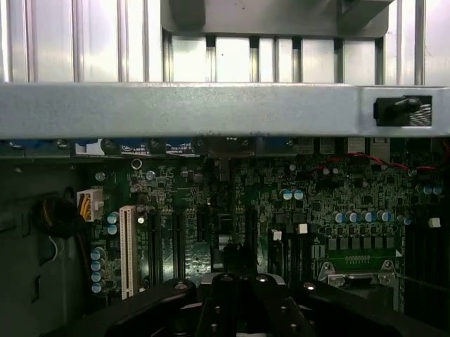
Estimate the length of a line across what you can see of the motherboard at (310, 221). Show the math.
Actual size: about 27.8 cm
Edges: (103, 215), (436, 226)
Size in pixels = sqrt((436 - 103)^2 + (226 - 215)^2) = 333 px
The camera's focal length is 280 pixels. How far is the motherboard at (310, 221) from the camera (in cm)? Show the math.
Distance from the camera = focal length * actual size / size in pixels = 280 * 27.8 / 333 = 23.4 cm
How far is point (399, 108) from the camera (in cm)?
8.3
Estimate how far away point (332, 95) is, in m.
0.09
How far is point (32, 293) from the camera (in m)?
0.17
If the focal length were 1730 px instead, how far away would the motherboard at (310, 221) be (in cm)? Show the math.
Distance from the camera = focal length * actual size / size in pixels = 1730 * 27.8 / 333 = 144.4 cm
